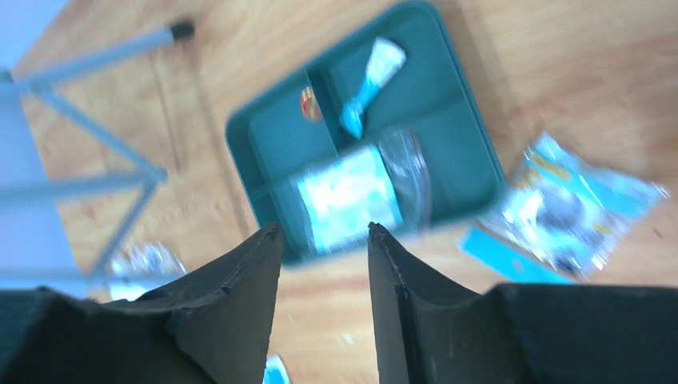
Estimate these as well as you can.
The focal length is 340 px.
- I'm trying to figure out the layout here. Is the dark green compartment tray near (278, 143) on the left or the right of the teal packet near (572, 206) in the photo?
= left
- For moving the dark green compartment tray near (278, 143) to the teal packet, state the direction in the image: up or down.
= down
- The dark green compartment tray near (278, 143) is fixed in place. Closer to the camera or farther from it: which way does the teal packet have to go to reach it?
= farther
